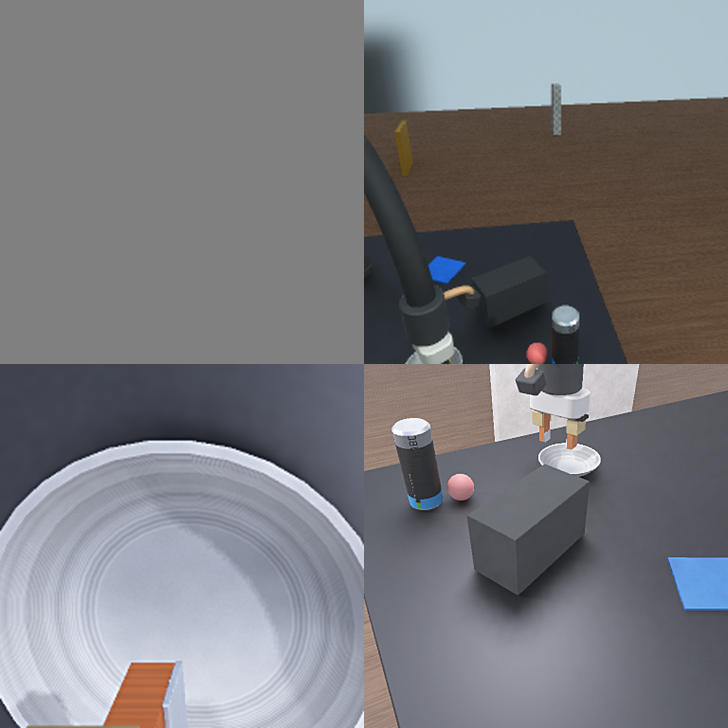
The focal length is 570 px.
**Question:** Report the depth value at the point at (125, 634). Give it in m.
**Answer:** ~0.181 m.

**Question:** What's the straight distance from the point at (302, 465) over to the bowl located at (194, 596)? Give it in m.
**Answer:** ~0.050 m.

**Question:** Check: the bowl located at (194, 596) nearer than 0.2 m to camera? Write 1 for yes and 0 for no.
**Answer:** 1

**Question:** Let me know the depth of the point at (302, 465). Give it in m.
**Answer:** ~0.159 m.

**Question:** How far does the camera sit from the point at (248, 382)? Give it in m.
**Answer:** ~0.155 m.

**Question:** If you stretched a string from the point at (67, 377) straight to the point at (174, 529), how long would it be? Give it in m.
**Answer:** ~0.050 m.

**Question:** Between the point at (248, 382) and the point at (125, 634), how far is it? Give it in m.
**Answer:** ~0.084 m.

